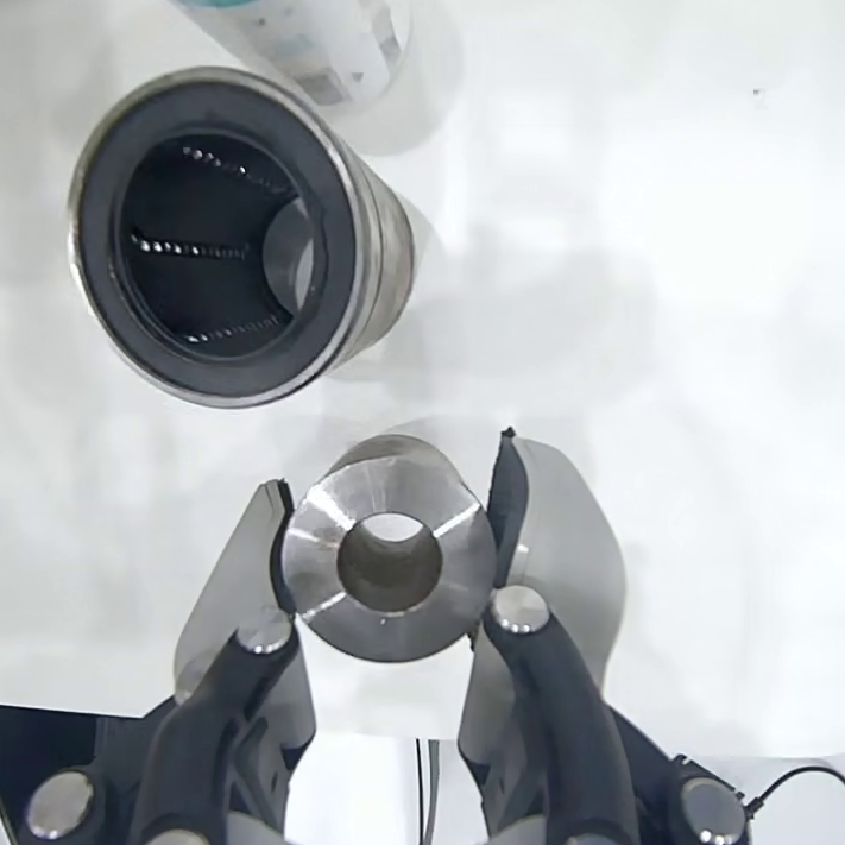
Q1. How much is the width of the bearing located at [228, 238], in inches? Tell me briefly.
A1. Roughly 2 inches.

